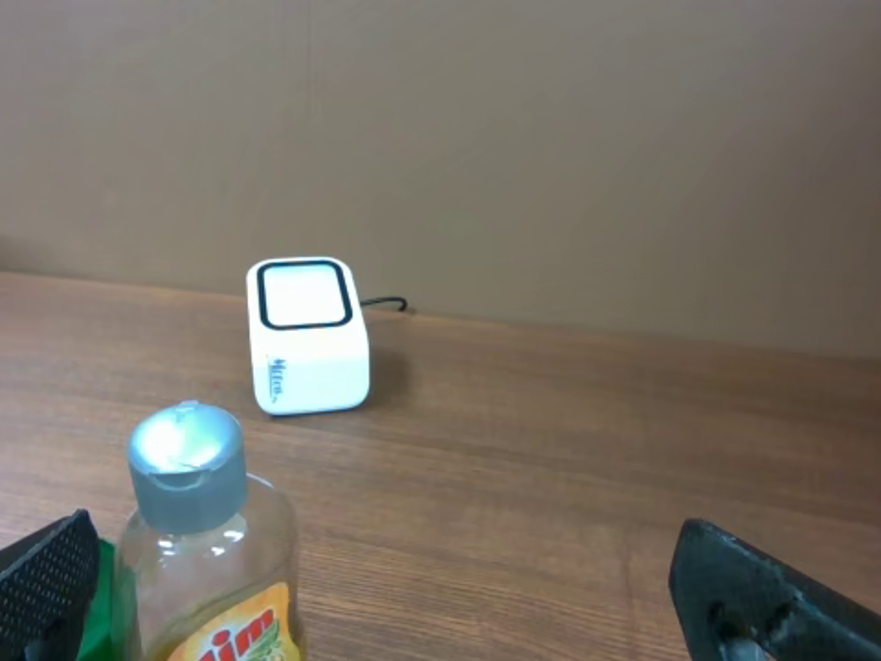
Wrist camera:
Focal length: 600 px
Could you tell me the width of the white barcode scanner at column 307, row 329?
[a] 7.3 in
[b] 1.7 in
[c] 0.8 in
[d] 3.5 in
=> [d]
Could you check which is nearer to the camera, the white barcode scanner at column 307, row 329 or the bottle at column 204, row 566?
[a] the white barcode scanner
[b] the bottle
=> [b]
